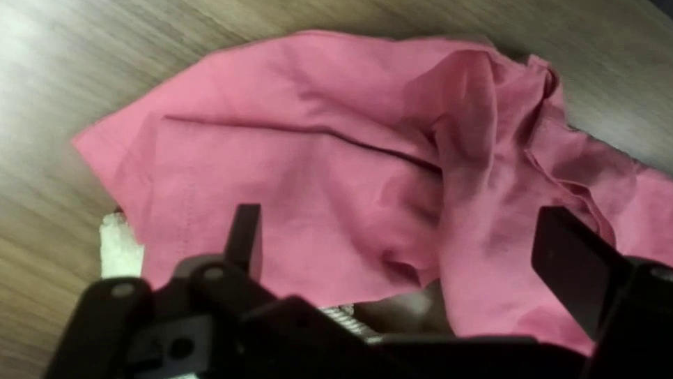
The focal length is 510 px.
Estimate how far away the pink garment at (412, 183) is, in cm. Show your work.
Physical size ≈ 12.2 cm
Endpoints: (394, 294), (436, 37)
Size in pixels = √((436 − 394)² + (294 − 37)²) = 260 px
Distance = focal length × physical size / size in pixels = 510 × 12.2 / 260 = 23.9 cm
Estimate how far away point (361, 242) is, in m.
0.237
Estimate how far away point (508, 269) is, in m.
0.239
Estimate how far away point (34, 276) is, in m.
0.249
